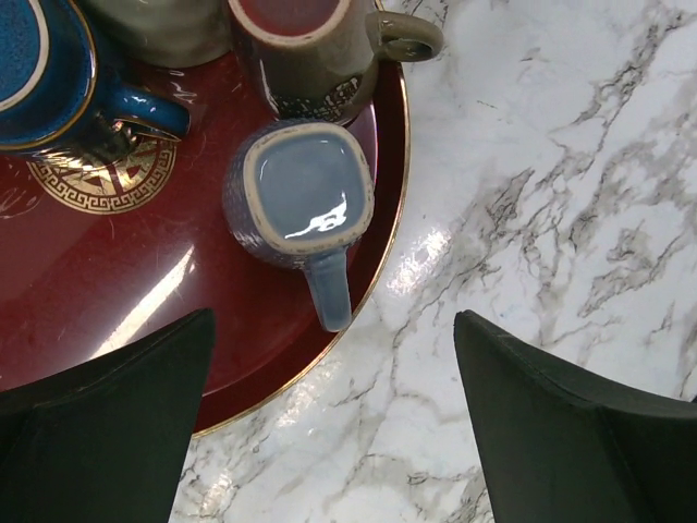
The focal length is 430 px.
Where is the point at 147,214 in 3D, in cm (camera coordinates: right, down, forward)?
(-10.3, -2.7, 21.5)

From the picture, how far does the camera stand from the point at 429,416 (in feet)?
0.860

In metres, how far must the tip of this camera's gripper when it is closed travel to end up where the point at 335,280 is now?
0.023

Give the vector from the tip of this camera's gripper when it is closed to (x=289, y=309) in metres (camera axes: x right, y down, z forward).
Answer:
(-0.028, 0.005, 0.084)

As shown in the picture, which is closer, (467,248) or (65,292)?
(65,292)

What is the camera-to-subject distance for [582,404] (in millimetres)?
69

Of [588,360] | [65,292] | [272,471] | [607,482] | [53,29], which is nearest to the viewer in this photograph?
[607,482]

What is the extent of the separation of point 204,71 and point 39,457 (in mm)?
196

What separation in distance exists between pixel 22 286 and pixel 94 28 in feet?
0.428

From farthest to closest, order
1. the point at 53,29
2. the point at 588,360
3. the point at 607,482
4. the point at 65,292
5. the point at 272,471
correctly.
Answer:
the point at 588,360, the point at 272,471, the point at 65,292, the point at 53,29, the point at 607,482

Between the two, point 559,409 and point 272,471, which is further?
point 272,471

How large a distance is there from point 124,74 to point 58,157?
4.3 cm

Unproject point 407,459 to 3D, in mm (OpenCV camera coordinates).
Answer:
(35, 119, 262)

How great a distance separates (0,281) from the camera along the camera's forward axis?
20.6 cm

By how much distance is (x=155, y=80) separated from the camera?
0.686 feet

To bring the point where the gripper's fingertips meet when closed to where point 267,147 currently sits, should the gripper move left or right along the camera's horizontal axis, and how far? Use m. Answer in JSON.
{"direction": "left", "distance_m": 0.021}

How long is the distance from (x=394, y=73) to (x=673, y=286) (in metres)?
0.239

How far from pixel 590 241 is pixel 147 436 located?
27.1cm

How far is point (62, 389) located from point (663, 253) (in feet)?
1.100

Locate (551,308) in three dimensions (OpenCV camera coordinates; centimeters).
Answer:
(12.8, 2.7, 27.1)

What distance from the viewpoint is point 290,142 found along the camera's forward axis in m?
0.141

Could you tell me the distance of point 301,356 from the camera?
22.3cm

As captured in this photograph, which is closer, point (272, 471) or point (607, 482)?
point (607, 482)

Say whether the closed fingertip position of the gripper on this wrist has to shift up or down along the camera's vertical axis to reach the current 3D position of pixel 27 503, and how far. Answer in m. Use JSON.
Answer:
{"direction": "down", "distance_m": 0.019}

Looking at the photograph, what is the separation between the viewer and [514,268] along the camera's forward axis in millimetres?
263

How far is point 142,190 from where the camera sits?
213mm

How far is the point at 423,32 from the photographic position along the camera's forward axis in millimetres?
178
